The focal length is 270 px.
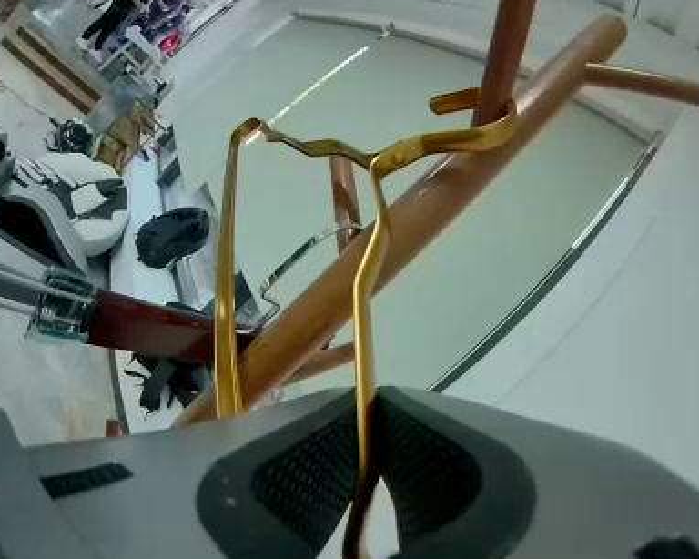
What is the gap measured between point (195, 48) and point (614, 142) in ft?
15.78

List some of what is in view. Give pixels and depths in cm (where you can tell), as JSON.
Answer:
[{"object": "hook", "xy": [485, 124], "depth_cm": 12.2}, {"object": "gold wire", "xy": [368, 341]}]

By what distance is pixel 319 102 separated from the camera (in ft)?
4.75

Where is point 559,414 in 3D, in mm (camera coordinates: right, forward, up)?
(452, 480, -308)

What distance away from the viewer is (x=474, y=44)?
105.7cm

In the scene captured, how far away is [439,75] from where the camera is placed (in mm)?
1148

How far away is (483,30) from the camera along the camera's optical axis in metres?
0.97

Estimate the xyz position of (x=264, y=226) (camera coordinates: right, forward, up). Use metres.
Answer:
(-0.403, 1.264, 0.245)

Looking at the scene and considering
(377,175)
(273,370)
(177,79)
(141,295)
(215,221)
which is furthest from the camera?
(177,79)

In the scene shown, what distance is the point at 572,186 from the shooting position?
2.519 ft

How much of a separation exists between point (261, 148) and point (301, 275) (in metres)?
0.94

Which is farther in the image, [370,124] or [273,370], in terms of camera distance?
[370,124]

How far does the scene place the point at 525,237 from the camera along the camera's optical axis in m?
0.81

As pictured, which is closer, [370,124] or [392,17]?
[370,124]

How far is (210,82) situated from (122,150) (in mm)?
1230

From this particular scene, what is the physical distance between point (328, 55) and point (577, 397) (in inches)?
90.37

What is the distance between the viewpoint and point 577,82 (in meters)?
0.13

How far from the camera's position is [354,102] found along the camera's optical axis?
52.06 inches
